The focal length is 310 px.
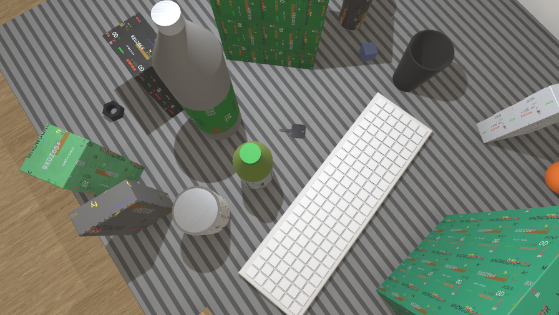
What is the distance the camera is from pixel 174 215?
47.0 centimetres

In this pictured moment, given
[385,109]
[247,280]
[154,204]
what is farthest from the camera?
[385,109]

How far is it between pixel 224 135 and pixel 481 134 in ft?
1.65

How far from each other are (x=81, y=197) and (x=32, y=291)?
1.21 meters

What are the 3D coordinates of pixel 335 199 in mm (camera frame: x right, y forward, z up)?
(103, 572, -76)

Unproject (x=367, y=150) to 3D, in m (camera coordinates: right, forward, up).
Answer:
(0.167, 0.593, 0.012)

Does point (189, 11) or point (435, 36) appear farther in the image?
point (189, 11)

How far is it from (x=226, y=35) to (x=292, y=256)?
41.1cm

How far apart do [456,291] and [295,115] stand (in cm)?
39.4

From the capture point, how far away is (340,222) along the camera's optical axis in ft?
1.84

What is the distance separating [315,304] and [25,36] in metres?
0.79

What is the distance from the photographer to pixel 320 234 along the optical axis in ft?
1.84

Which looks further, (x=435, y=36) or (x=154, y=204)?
(x=435, y=36)

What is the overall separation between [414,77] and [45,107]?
2.336 feet

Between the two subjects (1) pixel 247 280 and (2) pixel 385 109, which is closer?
(1) pixel 247 280

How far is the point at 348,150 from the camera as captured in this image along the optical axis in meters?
0.59

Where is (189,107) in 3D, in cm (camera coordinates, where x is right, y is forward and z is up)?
(-13.0, 45.2, 7.2)

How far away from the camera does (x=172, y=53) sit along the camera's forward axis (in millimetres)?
350

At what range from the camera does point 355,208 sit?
0.57 metres

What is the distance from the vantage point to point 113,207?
414mm

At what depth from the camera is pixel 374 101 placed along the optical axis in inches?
24.35

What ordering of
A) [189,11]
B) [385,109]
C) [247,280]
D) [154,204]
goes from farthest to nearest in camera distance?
[189,11], [385,109], [247,280], [154,204]

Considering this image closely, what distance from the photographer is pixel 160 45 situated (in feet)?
1.15
